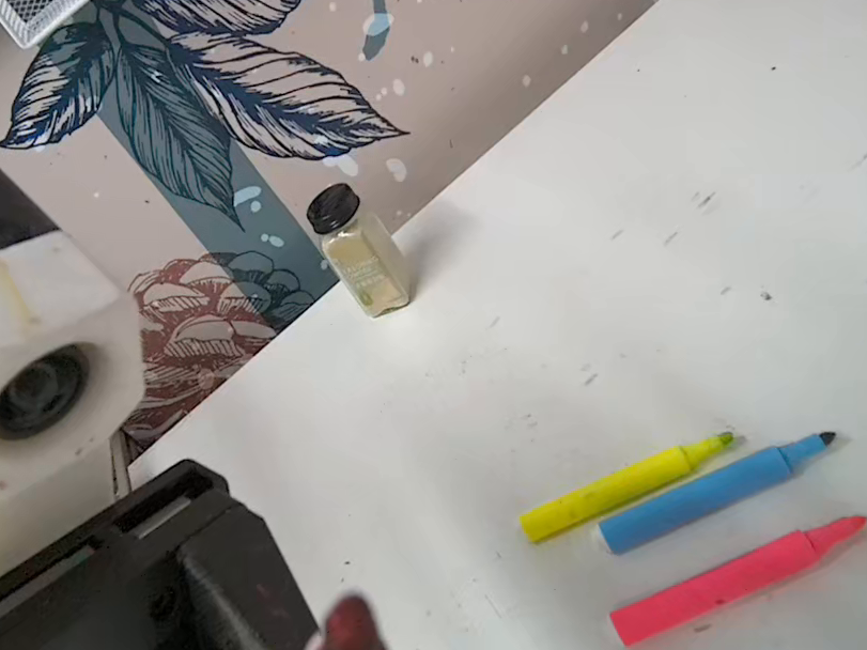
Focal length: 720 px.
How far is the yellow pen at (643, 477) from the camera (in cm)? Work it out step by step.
Physical size ~ 11.8 cm
Edge pixels: (524, 531), (733, 438)
Size in the image = sqrt((733 - 524)**2 + (531 - 438)**2) = 229 px
Distance from the camera = focal length * physical size / size in the image = 720 * 11.8 / 229 = 37.1 cm
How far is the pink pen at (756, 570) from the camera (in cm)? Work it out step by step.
Physical size ~ 11.9 cm
Edge pixels: (617, 632), (866, 522)
Size in the image = sqrt((866 - 617)**2 + (632 - 522)**2) = 272 px
Distance from the camera = focal length * physical size / size in the image = 720 * 11.9 / 272 = 31.5 cm
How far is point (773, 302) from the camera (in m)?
0.42
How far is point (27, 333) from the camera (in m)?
0.10
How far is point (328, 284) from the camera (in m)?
0.77
